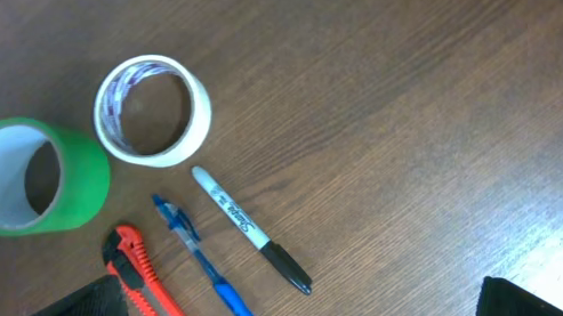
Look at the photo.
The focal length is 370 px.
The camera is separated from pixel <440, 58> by twelve inches.
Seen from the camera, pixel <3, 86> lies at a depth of fourteen inches.
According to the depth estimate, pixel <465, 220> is eleven inches from the camera.
